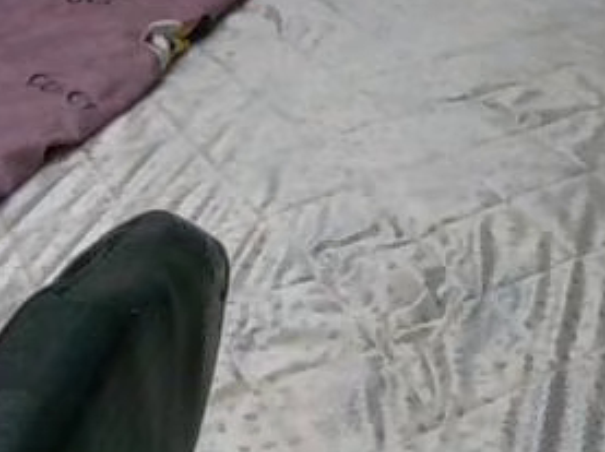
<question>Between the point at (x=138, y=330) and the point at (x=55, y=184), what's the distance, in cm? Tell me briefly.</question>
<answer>Taking depth into account, the point at (x=138, y=330) and the point at (x=55, y=184) are 81.9 cm apart.</answer>
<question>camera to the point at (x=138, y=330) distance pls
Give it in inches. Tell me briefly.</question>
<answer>The point at (x=138, y=330) has a depth from the camera of 3.0 in.</answer>
